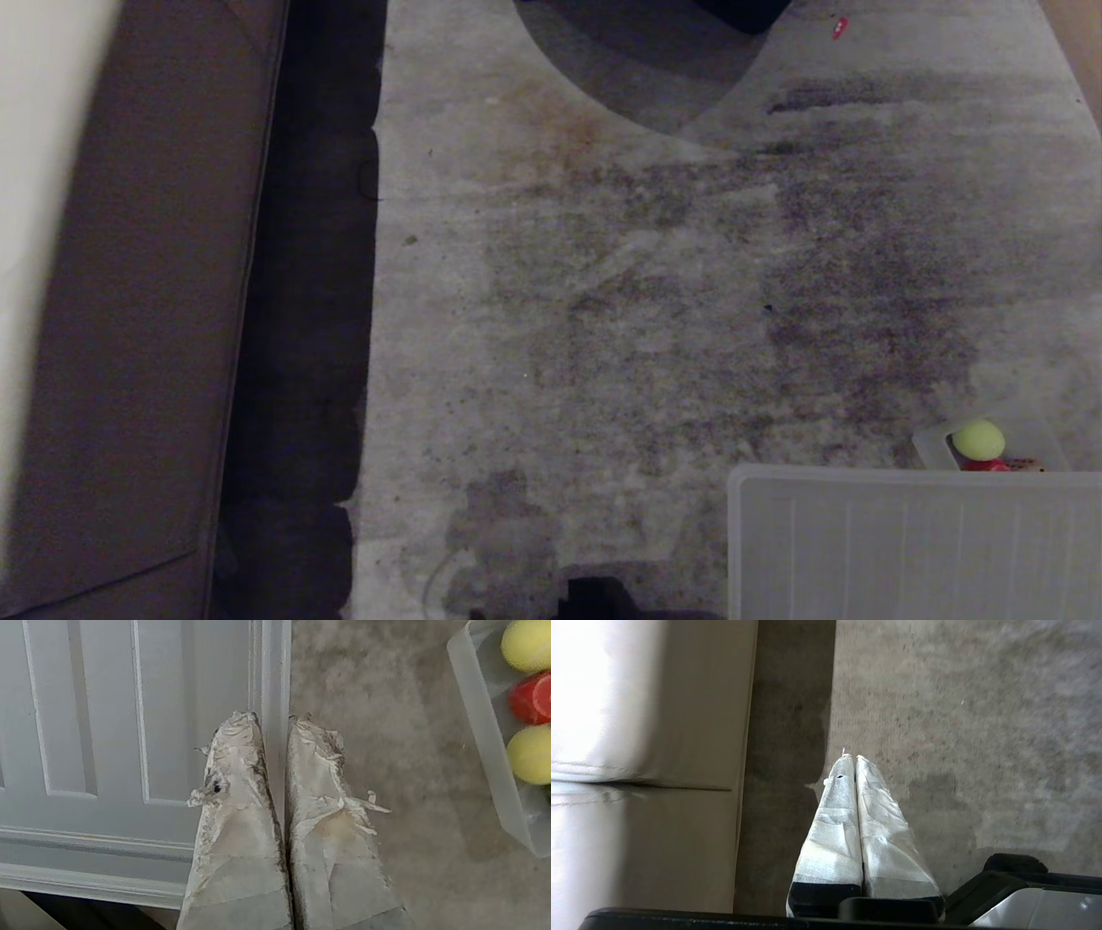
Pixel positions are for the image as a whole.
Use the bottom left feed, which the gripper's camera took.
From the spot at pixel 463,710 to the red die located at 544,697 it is 82 mm.
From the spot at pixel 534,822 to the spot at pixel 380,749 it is 200 mm.
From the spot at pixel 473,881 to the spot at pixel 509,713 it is 209 mm.
